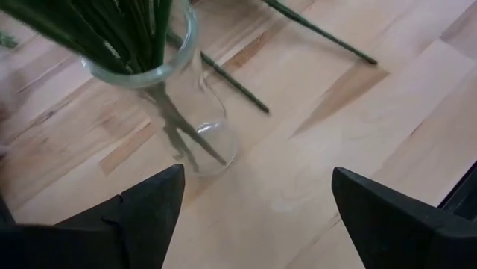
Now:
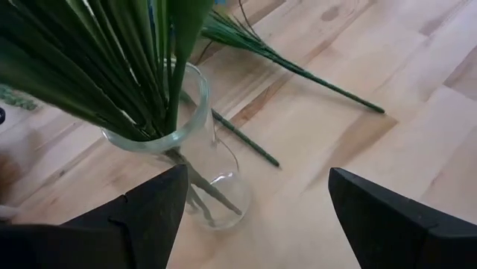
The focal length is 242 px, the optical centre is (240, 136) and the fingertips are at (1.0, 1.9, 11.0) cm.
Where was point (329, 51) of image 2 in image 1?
out of view
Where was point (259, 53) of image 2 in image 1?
out of view
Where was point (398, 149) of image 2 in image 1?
[386, 99]
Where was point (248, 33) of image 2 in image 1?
out of view
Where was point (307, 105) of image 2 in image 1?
[301, 54]
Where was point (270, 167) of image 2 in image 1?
[260, 113]
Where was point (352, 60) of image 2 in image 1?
[352, 7]
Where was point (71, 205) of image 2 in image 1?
[62, 145]
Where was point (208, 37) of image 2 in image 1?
out of view
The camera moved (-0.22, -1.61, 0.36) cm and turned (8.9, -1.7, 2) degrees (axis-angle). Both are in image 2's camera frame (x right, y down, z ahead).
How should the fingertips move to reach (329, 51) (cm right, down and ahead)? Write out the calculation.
Match in image 1: out of view, so can't triangulate
Estimated depth ≈ 28.8 cm
Right of the camera ≈ 10.8 cm
Down from the camera ≈ -10.1 cm
From the fingertips = (right, down, depth) − fingertips = (10.8, -10.1, 28.8) − (1.0, 1.9, 11.0) = (9.8, -12.0, 17.8) cm
If I closed now, would that point be between the fingertips? no
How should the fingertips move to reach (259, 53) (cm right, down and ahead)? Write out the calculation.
Match in image 1: out of view, so can't triangulate
Estimated depth ≈ 27.8 cm
Right of the camera = (x − centre x) × depth / focal length = (259 − 240) × 27.8 / 242 = 2.2 cm
Down from the camera = (y − centre y) × depth / focal length = (53 − 136) × 27.8 / 242 = -9.5 cm
From the fingertips = (right, down, depth) − fingertips = (2.2, -9.5, 27.8) − (1.0, 1.9, 11.0) = (1.2, -11.4, 16.8) cm
If I closed now, would that point be between the fingertips? no
